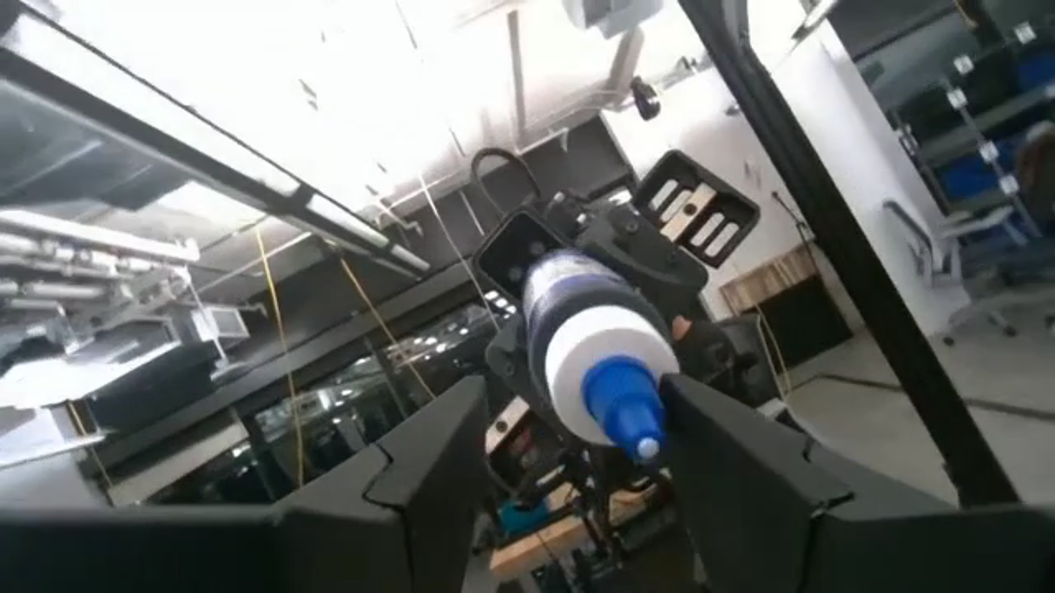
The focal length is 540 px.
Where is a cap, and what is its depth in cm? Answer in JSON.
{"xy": [627, 404], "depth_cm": 9.5}
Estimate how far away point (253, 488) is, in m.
4.775
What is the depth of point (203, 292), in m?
4.460
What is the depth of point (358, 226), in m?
2.779
